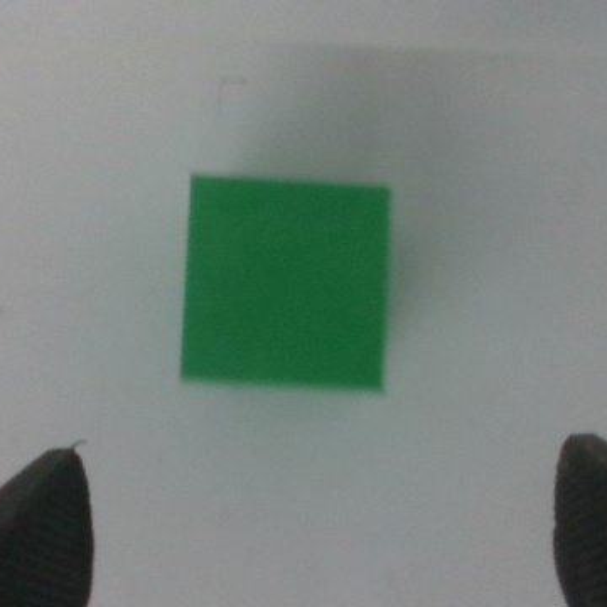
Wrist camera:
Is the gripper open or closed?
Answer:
The gripper is open.
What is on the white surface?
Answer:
A green square block
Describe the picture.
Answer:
A green, square-looking block sits on a plain whitish surface, with two dark gripper fingers visible at the lower corners.
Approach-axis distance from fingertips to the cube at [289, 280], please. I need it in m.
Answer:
The approach-axis offset between the TCP and the cube at [289, 280] is 0.070 m.
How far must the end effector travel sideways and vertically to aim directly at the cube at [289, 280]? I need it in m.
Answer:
Lining the jaws up with the cube at [289, 280] requires a translation of 0.006 m to the left and 0.012 m up.
